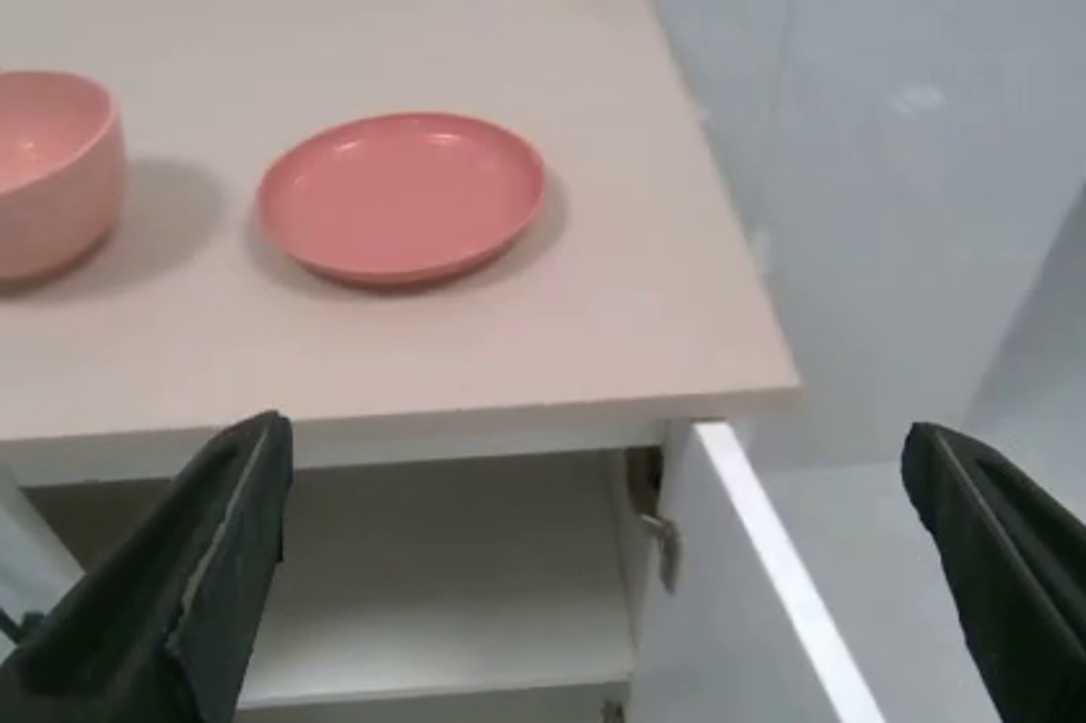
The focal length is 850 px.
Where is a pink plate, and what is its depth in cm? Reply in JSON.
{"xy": [403, 195], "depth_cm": 53.1}
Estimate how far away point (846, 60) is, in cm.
88.5
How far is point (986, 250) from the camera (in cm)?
109.8
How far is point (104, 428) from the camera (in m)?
0.395
